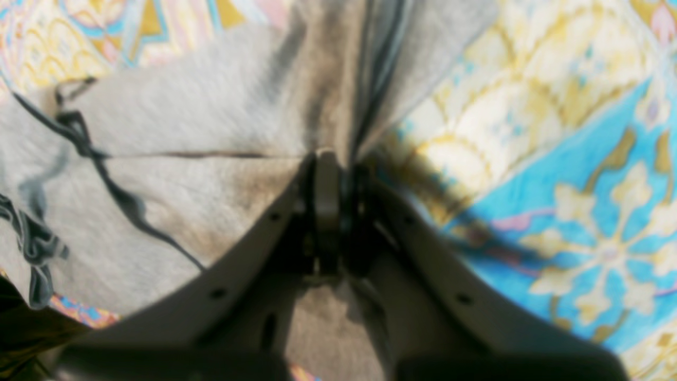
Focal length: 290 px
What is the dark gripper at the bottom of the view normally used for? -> It is used for grasping and holding objects.
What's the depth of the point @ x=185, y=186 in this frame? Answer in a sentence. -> Its depth is about 5.9 inches.
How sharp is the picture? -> Soft and somewhat blurry.
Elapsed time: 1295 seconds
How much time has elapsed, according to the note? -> The elapsed time is 1295 seconds.
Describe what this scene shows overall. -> A crumpled greyish-beige piece of fabric with dark cords or straps lies on a colourful patterned cloth. The cloth has floral and geometric designs in yellow, blue, pink and white. Dark gripper parts reach in from the bottom of the view and meet near the middle of the fabric.
